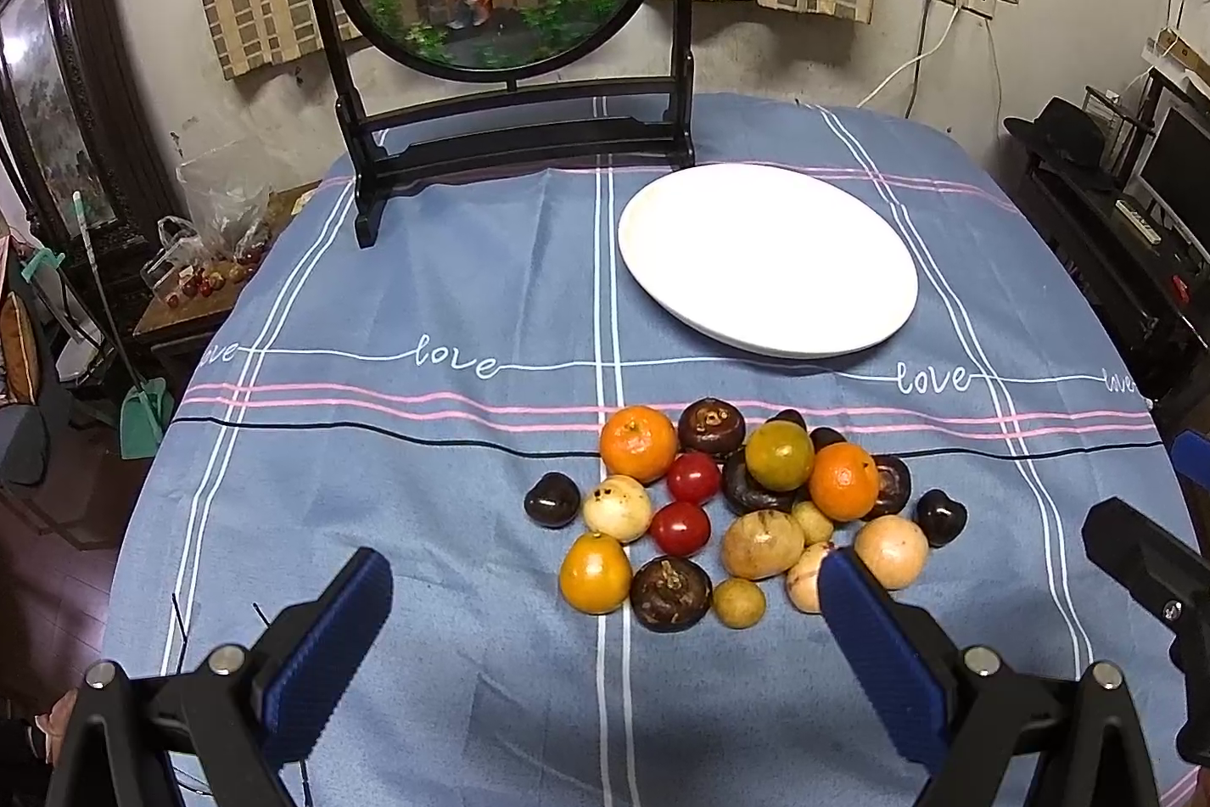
**Question:** What's the camera's distance to the yellow-brown round fruit at (596, 568)? Answer in cm.
**Answer:** 25.4 centimeters

**Question:** Give the depth of the black stand at (383, 174) relative to the camera. Answer in cm.
**Answer:** 50.0 centimeters

**Question:** I'm about to grab the yellow-brown round fruit at (596, 568). How wide is it? Answer in cm.
**Answer:** 3.6 centimeters

**Question:** The white plate at (765, 259) and the dark fruit at (671, 591): which of them is farther from the lens?
**Answer:** The white plate

